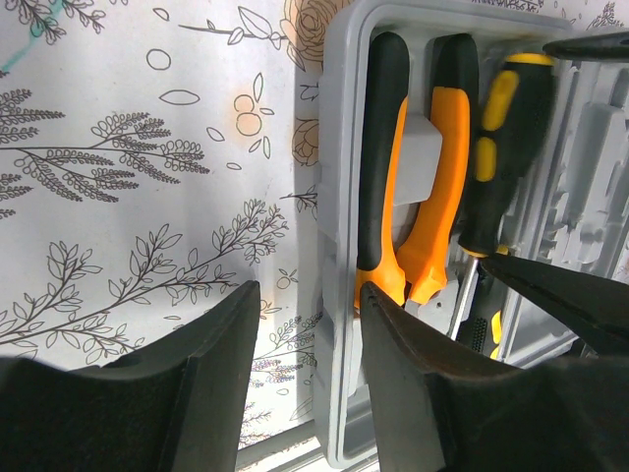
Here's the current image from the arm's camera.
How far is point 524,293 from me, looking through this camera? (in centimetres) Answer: 16.3
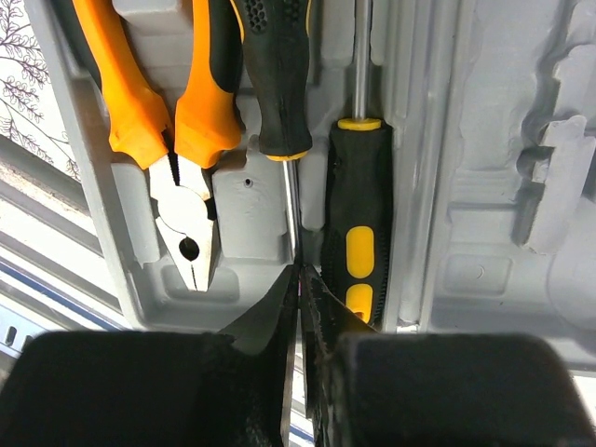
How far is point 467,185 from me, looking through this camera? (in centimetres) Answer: 13.4
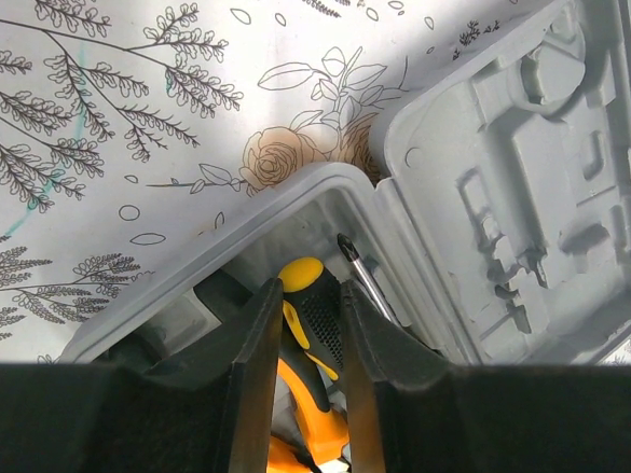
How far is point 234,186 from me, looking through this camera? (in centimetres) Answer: 15.2
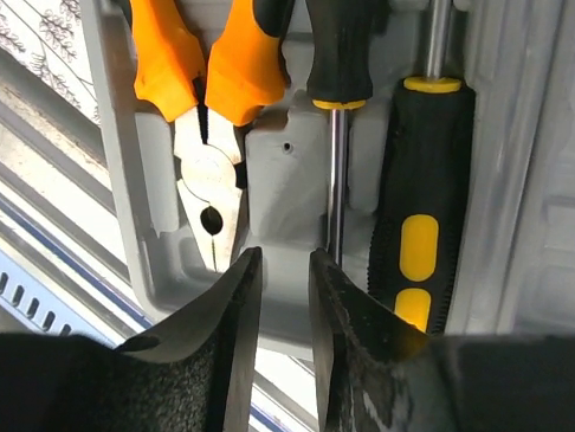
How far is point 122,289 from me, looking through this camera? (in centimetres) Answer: 21.9
